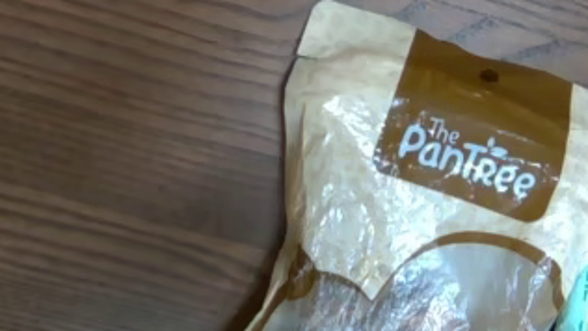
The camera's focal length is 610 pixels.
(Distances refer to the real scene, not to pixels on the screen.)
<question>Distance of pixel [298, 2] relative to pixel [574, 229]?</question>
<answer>~0.143 m</answer>
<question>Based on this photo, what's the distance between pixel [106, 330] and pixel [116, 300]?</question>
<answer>That's roughly 0.015 m.</answer>
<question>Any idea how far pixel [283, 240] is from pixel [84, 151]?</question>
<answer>Looks like 0.093 m.</answer>
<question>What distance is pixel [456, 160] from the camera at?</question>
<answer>0.235 m, roughly.</answer>
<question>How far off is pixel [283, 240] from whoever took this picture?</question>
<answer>It's 0.252 m away.</answer>
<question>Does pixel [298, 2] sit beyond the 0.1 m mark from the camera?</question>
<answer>yes</answer>
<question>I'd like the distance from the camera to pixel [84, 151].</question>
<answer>Around 0.257 m.</answer>
